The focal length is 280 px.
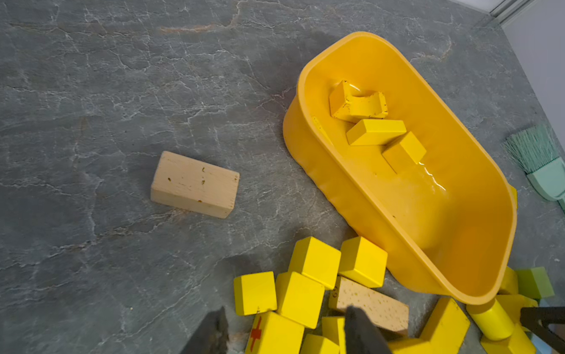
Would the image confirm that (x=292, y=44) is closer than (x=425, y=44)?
Yes

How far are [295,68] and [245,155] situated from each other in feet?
0.416

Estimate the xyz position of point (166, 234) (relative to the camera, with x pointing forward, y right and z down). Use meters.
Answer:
(0.219, -0.088, 0.041)

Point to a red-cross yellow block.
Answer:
(275,341)

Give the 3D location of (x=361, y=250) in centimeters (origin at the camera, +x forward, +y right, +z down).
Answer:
(24.7, 6.7, 5.8)

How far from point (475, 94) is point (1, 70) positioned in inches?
23.55

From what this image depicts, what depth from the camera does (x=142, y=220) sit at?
0.215m

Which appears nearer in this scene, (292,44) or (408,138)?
(408,138)

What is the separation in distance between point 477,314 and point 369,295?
0.128 meters

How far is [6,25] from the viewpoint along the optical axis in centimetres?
21.9

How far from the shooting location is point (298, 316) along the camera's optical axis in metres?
0.209

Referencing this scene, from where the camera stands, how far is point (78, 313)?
7.25 inches

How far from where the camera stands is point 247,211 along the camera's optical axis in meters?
0.250

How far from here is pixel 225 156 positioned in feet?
0.845

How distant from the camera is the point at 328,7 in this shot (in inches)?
15.51

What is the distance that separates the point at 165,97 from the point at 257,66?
0.105m

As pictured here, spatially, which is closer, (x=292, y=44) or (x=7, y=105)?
(x=7, y=105)

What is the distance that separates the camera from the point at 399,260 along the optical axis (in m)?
0.250
